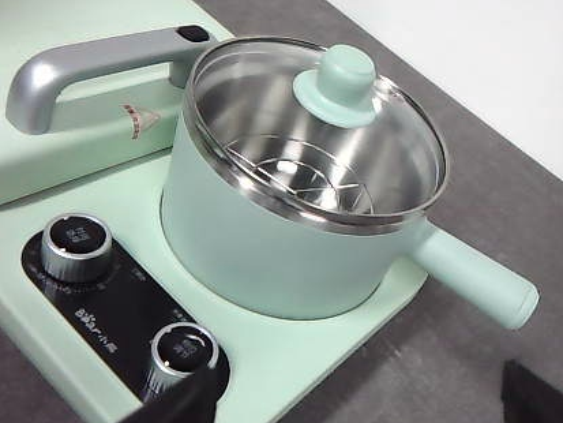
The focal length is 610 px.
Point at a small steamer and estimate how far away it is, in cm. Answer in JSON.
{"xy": [271, 232], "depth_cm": 31.4}
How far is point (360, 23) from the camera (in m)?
0.808
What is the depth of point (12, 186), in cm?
33.2
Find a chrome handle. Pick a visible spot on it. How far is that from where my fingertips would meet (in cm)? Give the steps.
Where the fingertips would meet: pixel (363, 384), depth ≈ 12.3 cm
Chrome handle: pixel (89, 70), depth ≈ 33.6 cm
Ahead = object depth - fingertip depth = 33.6 - 12.3 = 21.3 cm
Right of the fingertips ≈ -14.8 cm
Down from the fingertips ≈ -12.0 cm
Straight-line distance = √(ahead² + right² + down²) = √(21.3² + (-14.8)² + (-12.0)²) = 28.6 cm
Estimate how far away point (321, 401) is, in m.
0.400
